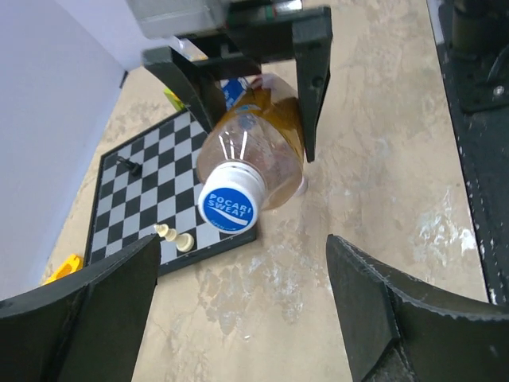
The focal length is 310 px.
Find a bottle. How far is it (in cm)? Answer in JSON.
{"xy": [251, 155], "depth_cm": 17.0}
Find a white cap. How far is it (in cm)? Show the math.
Pixel: (232, 195)
Opposite edges: (218, 228), (247, 164)
Span in the image = √((247 - 218)² + (228 - 164)²) = 70 px
Real span ≈ 3.6 cm
Distance = focal length × real span / span in the image = 310 × 3.6 / 70 = 15.9 cm
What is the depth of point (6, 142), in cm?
59.3
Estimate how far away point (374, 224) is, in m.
0.348
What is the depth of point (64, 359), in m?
0.075
